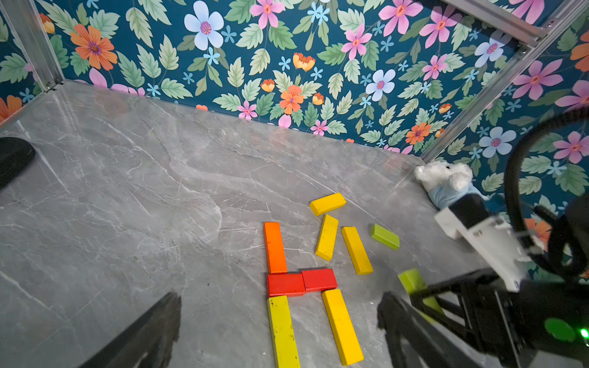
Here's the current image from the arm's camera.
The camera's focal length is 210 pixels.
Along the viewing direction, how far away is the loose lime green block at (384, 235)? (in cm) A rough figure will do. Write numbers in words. Forty-five centimetres
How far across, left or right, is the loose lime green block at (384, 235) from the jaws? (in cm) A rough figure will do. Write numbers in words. Right: twenty-two centimetres
